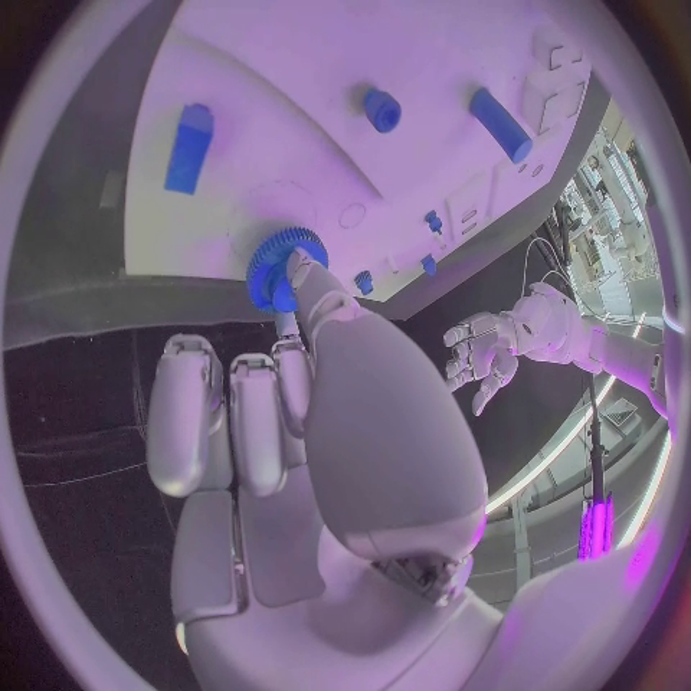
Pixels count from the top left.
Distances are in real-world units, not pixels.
[request] Give me the direct distance from the spot at <265, 213> to the spot at <229, 291>. No need to be exact.
[reply] 8cm
[request] Does the spot at <386, 291> lie beyond 89cm of the camera? (Y/N)
[reply] N
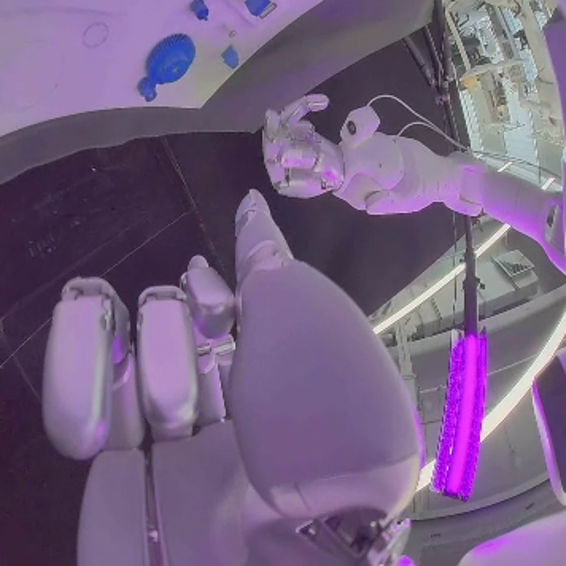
[request] Give me the direct distance from the spot at <224, 99> to the spot at <404, 348>. No need to be exact.
[reply] 302cm
[request] Does the spot at <404, 348> lie beyond 100cm of the camera? (Y/N)
[reply] Y
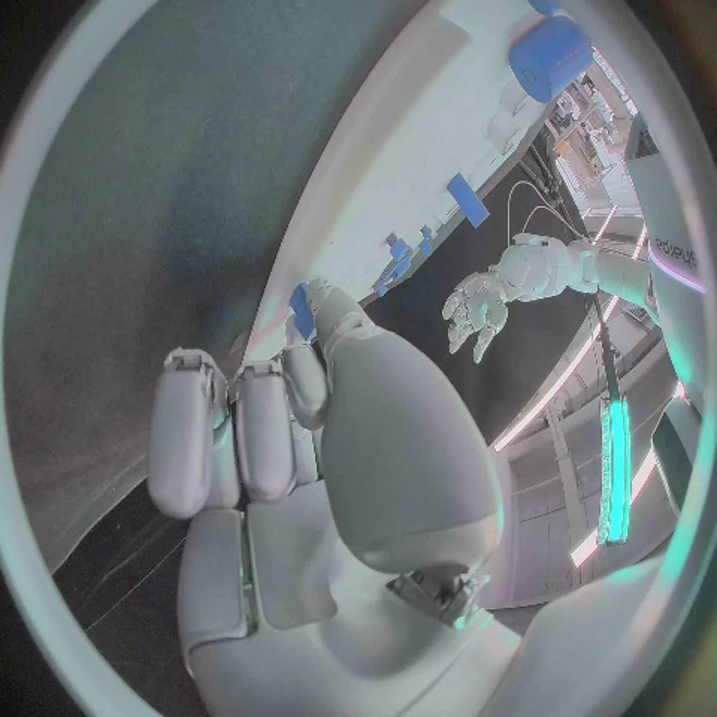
[request] Give me the direct distance from the spot at <212, 200> to the spot at <353, 209>. No need to be exact.
[reply] 6cm
[request] Does the spot at <399, 154> lie beyond 3.6cm of the camera? (Y/N)
[reply] Y
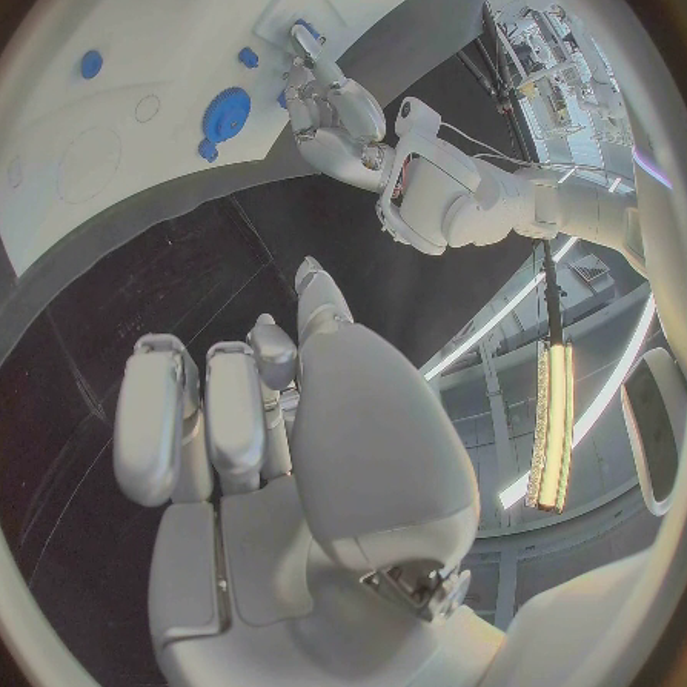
[request] Give me the direct distance from the spot at <219, 329> to the spot at <217, 240>. No need to be exact.
[reply] 28cm
[request] Does the spot at <491, 428> lie beyond 100cm of the camera? (Y/N)
[reply] Y
